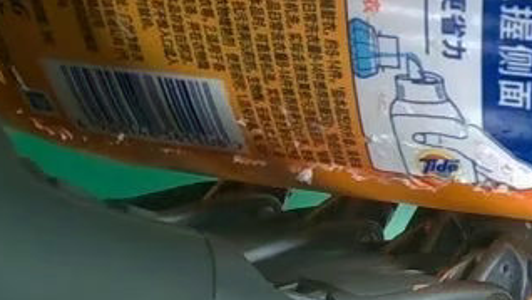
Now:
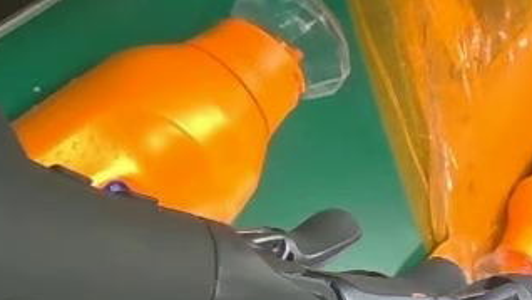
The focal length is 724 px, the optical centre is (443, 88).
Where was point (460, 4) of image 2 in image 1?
out of view
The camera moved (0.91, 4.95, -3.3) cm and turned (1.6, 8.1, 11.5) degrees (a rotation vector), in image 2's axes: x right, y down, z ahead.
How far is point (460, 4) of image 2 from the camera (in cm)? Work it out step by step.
Match in image 1: out of view, so can't triangulate
Depth by eye ~ 47.5 cm
